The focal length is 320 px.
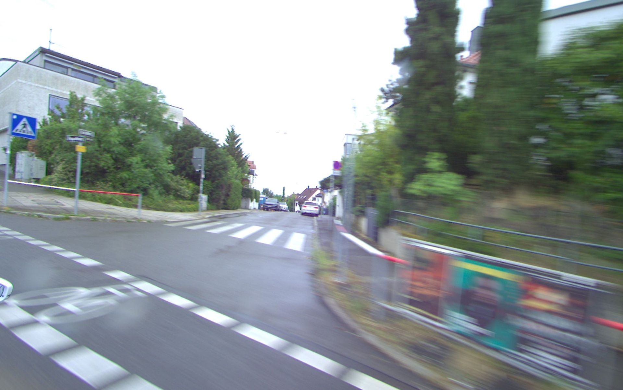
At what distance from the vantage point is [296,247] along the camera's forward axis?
10.1m

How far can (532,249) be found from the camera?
15.8 feet

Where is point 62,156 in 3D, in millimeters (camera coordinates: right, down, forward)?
(-11797, -2149, 15079)

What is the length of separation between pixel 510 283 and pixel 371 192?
985 cm

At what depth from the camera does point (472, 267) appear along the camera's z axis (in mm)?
3344

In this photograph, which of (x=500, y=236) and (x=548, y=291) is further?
(x=500, y=236)

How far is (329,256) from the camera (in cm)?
713

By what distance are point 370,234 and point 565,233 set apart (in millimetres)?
7409

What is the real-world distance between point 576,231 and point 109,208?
1626 cm

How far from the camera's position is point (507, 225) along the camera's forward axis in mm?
5184

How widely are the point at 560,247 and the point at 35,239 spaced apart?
9989mm

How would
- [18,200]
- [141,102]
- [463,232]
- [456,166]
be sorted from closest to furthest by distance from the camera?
[463,232], [456,166], [18,200], [141,102]

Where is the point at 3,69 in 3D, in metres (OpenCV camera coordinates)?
(-26.22, -10.96, 27.11)

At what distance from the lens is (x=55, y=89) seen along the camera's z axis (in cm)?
2362

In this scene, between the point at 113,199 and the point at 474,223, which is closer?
the point at 474,223

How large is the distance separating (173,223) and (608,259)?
13581 millimetres

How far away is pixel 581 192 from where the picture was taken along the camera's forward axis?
4.96 m

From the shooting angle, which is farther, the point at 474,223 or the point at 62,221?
the point at 62,221

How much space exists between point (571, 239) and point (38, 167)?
2354cm

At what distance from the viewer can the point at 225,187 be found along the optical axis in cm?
2553

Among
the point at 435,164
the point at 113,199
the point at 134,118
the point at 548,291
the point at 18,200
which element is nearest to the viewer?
the point at 548,291

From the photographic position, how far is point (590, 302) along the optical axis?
261 cm

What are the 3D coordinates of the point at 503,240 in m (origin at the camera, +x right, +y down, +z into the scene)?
(3.05, 0.57, 5.13)
